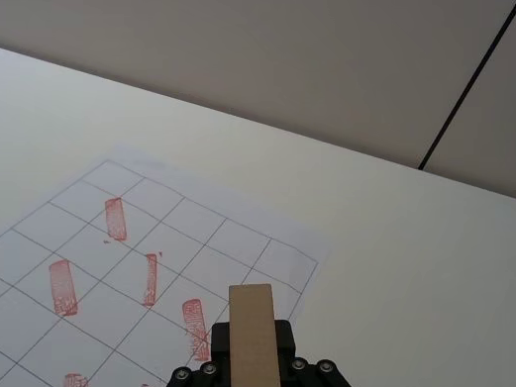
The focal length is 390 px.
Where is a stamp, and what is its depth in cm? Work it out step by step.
Location: (252, 338)
Endpoints: (230, 349), (277, 347)
Size in the image = sqrt((277 - 230)^2 + (349 - 347)^2) = 47 px
Actual size: about 1.8 cm
Distance = focal length * actual size / size in the image = 390 * 1.8 / 47 = 14.9 cm
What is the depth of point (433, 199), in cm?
37.4
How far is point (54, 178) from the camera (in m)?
0.32
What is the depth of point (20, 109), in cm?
37.1
